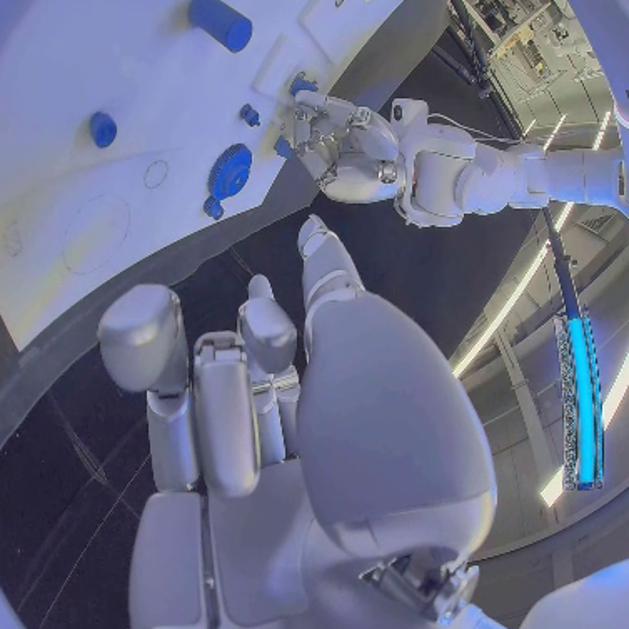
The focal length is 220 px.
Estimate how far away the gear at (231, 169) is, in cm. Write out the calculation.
Physical size ≈ 5.8 cm
Opposite edges: (217, 199), (244, 145)
Apparent size = √((244 − 217)² + (199 − 145)²) = 60 px
Depth = focal length × physical size ÷ apparent size = 220 × 5.8 ÷ 60 = 21.3 cm
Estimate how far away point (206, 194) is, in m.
0.224
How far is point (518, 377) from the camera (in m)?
1.919
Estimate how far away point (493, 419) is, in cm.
211.8
